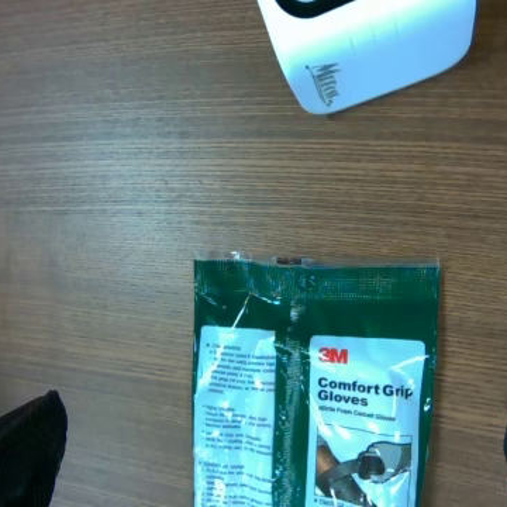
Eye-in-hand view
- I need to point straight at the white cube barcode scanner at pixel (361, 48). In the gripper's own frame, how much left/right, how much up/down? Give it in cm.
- right 3.2cm, up 7.0cm
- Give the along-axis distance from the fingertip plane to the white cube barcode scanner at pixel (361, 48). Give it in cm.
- 14.7cm
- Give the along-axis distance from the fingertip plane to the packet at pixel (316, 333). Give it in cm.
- 13.6cm
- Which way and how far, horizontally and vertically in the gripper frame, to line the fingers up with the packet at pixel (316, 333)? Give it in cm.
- right 1.6cm, down 7.2cm
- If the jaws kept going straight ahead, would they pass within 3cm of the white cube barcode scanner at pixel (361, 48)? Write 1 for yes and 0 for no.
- 0
